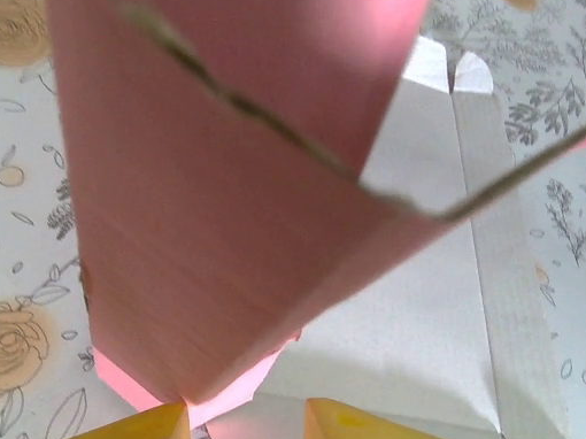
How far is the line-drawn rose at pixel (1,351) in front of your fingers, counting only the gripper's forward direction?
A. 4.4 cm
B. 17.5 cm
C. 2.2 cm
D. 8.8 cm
A
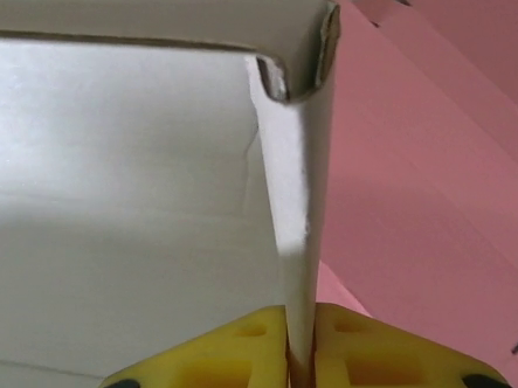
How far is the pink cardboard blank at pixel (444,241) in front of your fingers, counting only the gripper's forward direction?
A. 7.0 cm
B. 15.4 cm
B
